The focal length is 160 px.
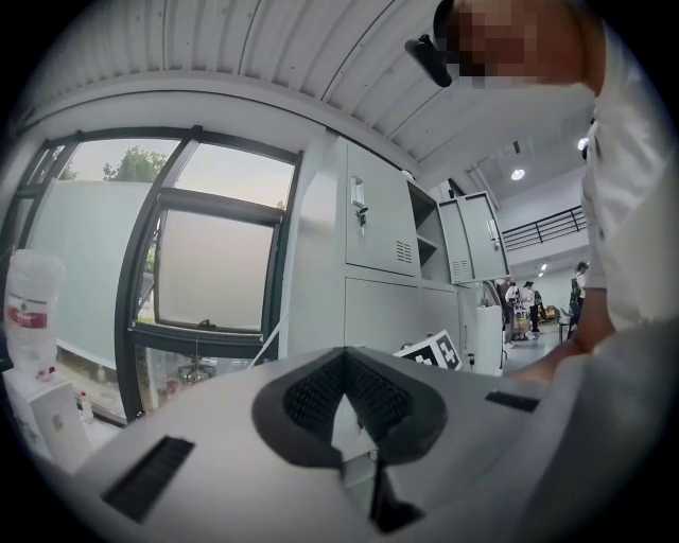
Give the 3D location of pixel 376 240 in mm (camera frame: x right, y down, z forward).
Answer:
(94, -74, 412)

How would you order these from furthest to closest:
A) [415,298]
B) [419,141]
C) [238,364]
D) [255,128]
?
[419,141] > [255,128] > [238,364] > [415,298]

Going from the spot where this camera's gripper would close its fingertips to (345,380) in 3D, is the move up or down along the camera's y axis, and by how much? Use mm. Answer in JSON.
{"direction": "down", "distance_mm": 24}

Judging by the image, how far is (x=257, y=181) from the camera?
106.9 centimetres

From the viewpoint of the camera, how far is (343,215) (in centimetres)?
37.6

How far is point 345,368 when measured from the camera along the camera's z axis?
0.099 metres

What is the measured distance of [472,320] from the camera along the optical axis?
2.148 feet

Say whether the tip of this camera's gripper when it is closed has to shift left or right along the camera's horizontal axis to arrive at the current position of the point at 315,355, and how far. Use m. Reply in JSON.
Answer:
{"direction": "left", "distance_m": 0.023}

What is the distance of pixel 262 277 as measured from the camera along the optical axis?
1002mm

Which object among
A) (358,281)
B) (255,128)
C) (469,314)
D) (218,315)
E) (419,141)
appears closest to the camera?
(358,281)

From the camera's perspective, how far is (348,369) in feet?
0.316

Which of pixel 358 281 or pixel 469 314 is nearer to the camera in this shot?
pixel 358 281

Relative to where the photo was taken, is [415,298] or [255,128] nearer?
[415,298]

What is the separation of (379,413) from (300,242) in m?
0.620

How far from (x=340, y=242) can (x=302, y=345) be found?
12.46 inches

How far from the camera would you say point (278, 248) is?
0.945 meters

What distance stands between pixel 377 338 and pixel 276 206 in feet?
3.659

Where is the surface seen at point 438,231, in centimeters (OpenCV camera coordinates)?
(48.0, -17.8, 70.2)

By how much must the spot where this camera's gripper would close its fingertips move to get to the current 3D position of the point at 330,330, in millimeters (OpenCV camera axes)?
(-28, 69, 192)

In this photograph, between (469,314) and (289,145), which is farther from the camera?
(289,145)

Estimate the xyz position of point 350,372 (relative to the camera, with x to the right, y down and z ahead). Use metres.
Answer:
(0.007, 0.069, 0.094)

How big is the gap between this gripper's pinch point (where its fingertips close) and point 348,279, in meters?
0.236

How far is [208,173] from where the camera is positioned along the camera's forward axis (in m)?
0.890

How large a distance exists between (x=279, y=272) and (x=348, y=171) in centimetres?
69.0

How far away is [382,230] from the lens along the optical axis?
433 mm

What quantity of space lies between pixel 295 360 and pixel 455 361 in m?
0.252

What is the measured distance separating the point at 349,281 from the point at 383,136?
1678 millimetres
